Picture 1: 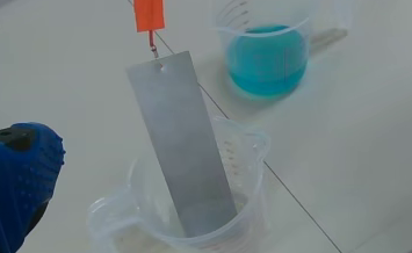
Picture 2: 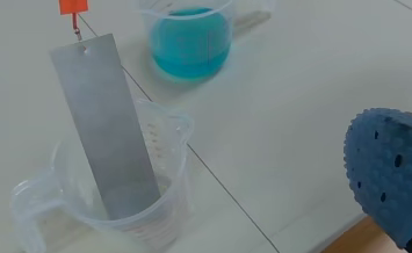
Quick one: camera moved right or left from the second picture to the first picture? left
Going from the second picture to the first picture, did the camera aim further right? no
